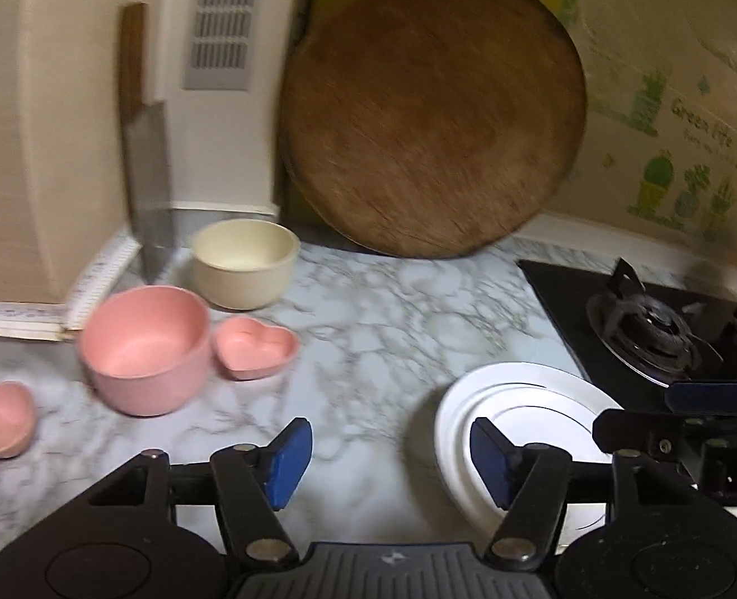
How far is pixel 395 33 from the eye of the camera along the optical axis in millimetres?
378

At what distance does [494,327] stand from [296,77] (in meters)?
0.355

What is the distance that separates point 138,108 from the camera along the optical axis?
328mm

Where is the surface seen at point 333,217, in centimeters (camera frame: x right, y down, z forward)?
(-4.3, -10.1, 50.9)

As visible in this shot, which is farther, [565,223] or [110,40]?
[565,223]

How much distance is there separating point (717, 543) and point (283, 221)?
59.9cm

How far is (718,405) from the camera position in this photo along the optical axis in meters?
0.160

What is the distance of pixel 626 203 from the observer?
667mm

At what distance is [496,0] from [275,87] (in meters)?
0.265

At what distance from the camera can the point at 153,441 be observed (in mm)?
277

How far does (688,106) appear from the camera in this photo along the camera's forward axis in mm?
548

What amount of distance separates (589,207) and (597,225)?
0.042m

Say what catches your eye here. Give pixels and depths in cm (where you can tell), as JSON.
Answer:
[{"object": "cleaver", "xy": [148, 177], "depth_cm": 39.1}, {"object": "black gas stove", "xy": [648, 322], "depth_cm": 45.3}, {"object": "cream bowl", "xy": [244, 261]}, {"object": "pink heart-shaped dish", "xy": [255, 345], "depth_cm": 37.9}, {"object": "pink bowl", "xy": [145, 348], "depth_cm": 34.2}, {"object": "round wooden board", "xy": [435, 115], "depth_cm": 44.5}]

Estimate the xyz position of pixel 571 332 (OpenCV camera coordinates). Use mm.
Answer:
(253, 38, 479)

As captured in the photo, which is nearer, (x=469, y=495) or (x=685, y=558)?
(x=685, y=558)

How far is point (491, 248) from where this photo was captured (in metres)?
0.641

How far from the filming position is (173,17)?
0.351 metres

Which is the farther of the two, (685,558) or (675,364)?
(675,364)
